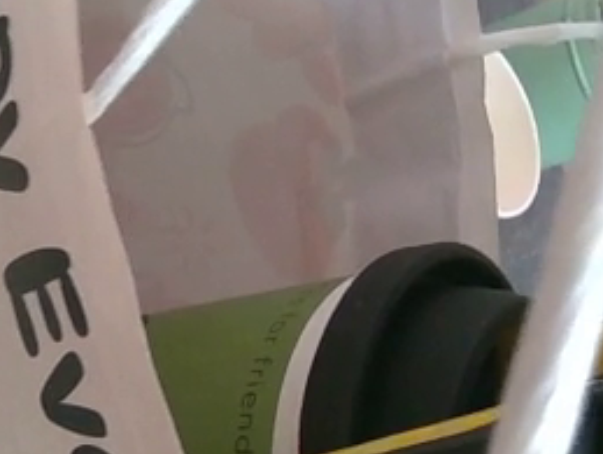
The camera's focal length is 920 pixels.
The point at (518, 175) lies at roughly 0.427 m from the camera.
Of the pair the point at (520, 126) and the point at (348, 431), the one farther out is the point at (520, 126).
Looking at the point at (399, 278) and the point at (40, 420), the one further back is the point at (399, 278).
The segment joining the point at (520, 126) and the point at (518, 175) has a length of 0.030 m.
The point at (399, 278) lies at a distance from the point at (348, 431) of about 0.030 m.
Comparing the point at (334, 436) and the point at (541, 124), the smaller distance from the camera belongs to the point at (334, 436).
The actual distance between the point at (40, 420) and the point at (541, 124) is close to 0.504 m.
